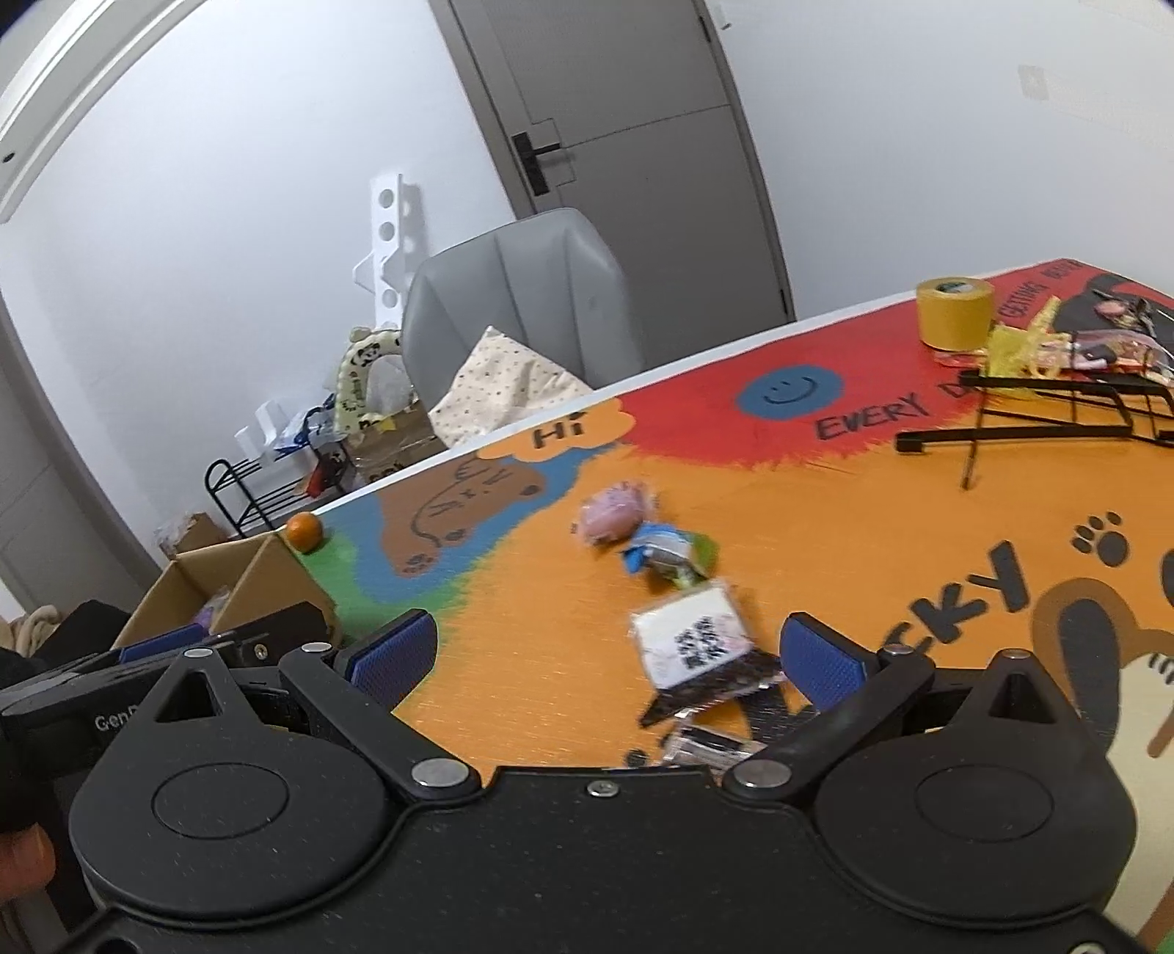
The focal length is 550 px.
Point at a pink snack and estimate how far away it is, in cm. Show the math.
Pixel: (613, 514)
Edges: (576, 533), (649, 496)
Apparent span = √((649 − 576)² + (533 − 496)²) = 82 px
Actual span ≈ 5.3 cm
Distance from the camera = focal length × actual span ÷ apparent span = 550 × 5.3 ÷ 82 = 35.5 cm
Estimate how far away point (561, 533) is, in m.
0.391
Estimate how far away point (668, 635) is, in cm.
25.1
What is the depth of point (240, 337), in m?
1.755
